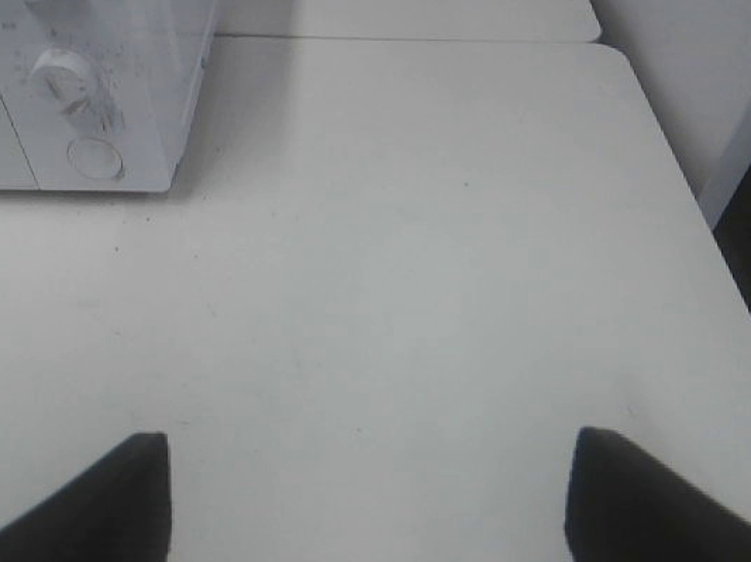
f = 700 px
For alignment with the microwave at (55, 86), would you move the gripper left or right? left
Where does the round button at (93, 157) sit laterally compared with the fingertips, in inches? left by 7.1
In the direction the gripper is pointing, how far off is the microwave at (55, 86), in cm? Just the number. 34.4
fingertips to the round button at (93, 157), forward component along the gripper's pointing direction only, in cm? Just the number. 38.9
